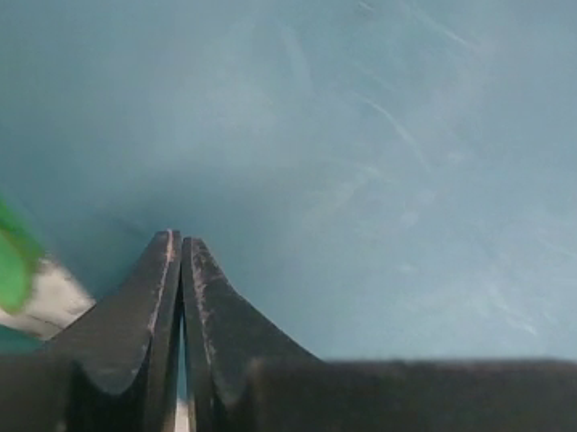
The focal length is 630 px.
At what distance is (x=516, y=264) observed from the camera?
19.0cm

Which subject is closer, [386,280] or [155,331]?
[155,331]

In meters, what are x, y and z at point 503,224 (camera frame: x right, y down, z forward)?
(0.060, 0.002, 0.190)

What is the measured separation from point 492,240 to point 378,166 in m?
0.038

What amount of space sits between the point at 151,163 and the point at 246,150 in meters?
0.028

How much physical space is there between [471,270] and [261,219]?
6.1 cm

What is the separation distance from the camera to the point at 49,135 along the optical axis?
0.178m

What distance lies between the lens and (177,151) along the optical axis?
18.1cm

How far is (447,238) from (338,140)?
4.1cm

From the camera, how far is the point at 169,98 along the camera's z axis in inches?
7.09

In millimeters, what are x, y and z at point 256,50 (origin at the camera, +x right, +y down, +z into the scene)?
(-9, -48, 182)

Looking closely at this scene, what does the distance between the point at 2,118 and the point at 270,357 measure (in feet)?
0.443

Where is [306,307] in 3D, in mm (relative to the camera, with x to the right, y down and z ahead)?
(5, 26, 185)

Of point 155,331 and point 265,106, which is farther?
point 265,106

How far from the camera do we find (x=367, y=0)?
0.185 m

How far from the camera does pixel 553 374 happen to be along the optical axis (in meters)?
0.037

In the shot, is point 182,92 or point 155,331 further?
point 182,92

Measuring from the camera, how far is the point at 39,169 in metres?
0.178

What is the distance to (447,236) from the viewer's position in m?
0.188

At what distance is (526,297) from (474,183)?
0.035m

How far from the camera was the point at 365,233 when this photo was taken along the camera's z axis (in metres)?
0.186
